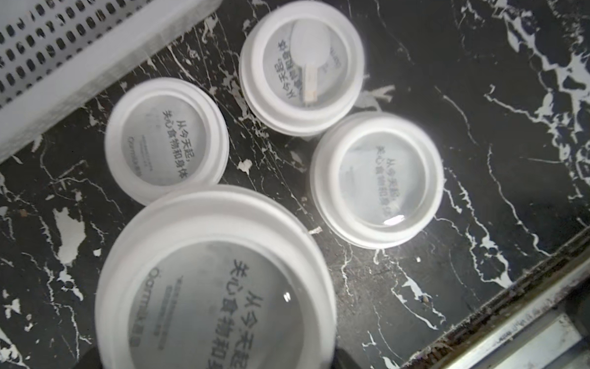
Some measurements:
Camera-to-spot at pixel column 211, row 169 range? A rough figure will do.
Approximately 18 cm.
Camera-to-spot at pixel column 364, row 327 range? A rough figure will do.
Approximately 27 cm.
Camera-to-spot at pixel column 351, row 0 range? A rough figure will do.
Approximately 27 cm.
Camera-to-spot at pixel column 582, row 99 range? A rough figure will do.
Approximately 31 cm.
